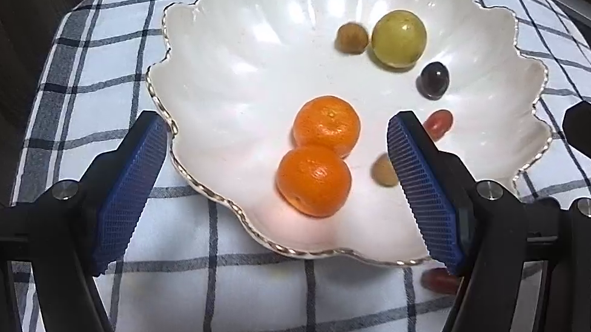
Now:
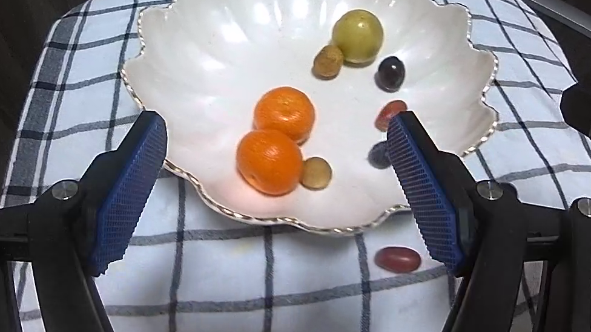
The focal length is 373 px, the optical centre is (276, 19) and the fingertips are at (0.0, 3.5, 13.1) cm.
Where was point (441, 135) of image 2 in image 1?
[489, 148]
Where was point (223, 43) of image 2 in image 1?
[253, 43]
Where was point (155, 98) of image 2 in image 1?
[182, 106]
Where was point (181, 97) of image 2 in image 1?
[210, 105]
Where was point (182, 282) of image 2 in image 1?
[216, 311]
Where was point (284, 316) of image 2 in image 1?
out of view
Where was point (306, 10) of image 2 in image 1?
[342, 8]
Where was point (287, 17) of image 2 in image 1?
[322, 15]
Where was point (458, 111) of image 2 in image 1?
[507, 123]
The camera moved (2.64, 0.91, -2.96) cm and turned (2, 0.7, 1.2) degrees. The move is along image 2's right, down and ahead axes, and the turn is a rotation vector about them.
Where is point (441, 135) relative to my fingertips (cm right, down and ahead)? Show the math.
In image 1: (489, 148)
Lens distortion: too large to triangulate
Estimated depth ≈ 25.3 cm
Right of the camera ≈ 12.4 cm
Down from the camera ≈ 8.7 cm
Offset = (right, down, depth) - fingertips = (12.4, 8.7, 25.3) - (0.0, 3.5, 13.1) = (12.4, 5.2, 12.2) cm
Would closing now pinch that exact spot? no
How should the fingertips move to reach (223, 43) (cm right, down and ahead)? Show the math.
In image 1: (253, 43)
Lens distortion: small
With the camera's turn undone = (253, 43) rotated by (-2, -0.7, -1.2) degrees = (249, 57)
Parallax in x = 249 - 223 = 26 px
Pixels from centre = 249 - 276 = -27 px
Depth = (focal length * move right - pixels from centre * move ahead) / parallax = (373 * 2.64 - (-27) * (-2.96)) / 26 = (984.72 - 79.92) / 26 = 904.8 / 26 = 34.8 cm
Right of the camera = (x - centre x) * depth / focal length = (223 - 276) * 34.8 / 373 = -4.9 cm
Down from the camera = (y - centre y) * depth / focal length = (43 - 19) * 34.8 / 373 = 2.2 cm
Offset = (right, down, depth) - fingertips = (-4.9, 2.2, 34.8) - (0.0, 3.5, 13.1) = (-4.9, -1.3, 21.7) cm
Would closing now pinch that exact spot? no
